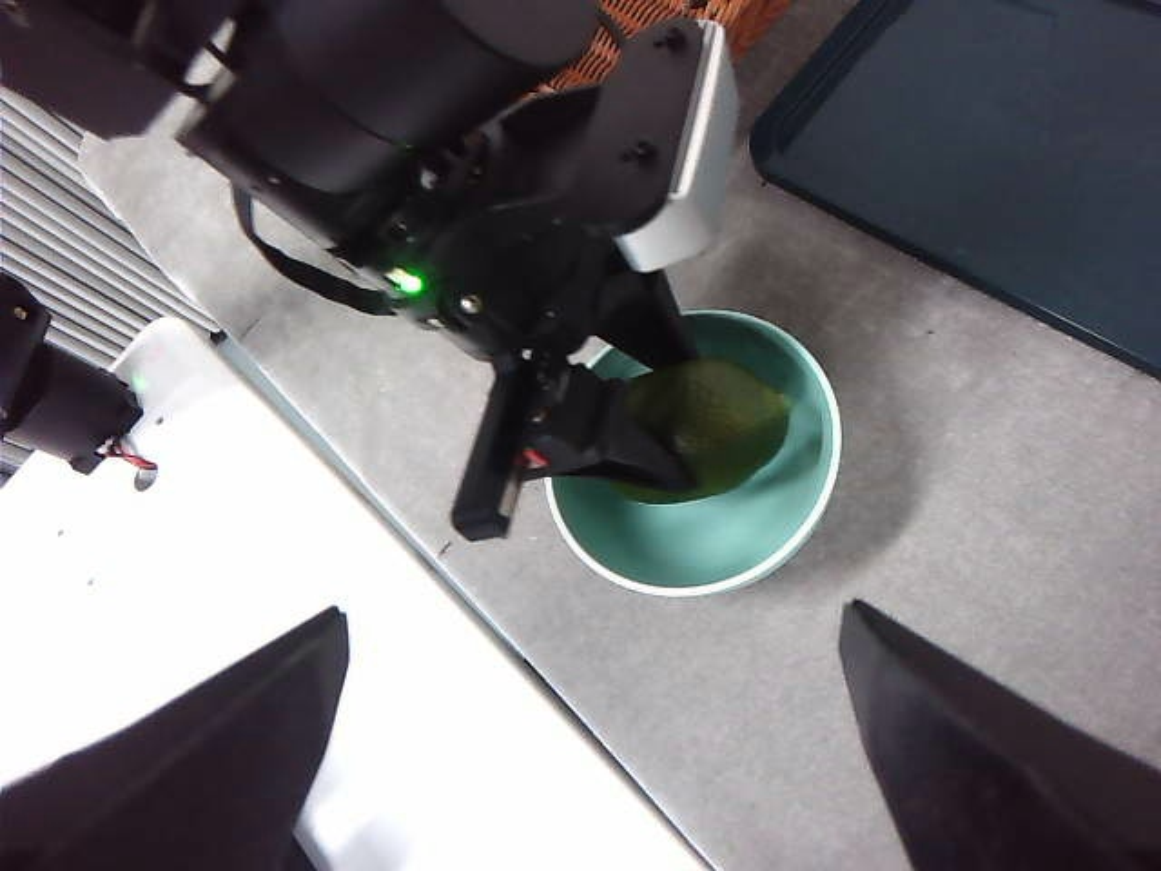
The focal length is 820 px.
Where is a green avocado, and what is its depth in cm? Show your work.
Pixel: (708, 409)
Endpoints: (694, 498), (714, 360)
Apparent span = sqrt((714 - 694)^2 + (498 - 360)^2) = 139 px
Physical span: about 5.2 cm
Depth = focal length * physical span / apparent span = 820 * 5.2 / 139 = 30.7 cm
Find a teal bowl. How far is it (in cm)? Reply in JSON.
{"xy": [719, 543], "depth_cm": 34.9}
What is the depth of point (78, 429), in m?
0.490
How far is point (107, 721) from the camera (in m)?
0.449
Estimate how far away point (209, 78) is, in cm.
20.7
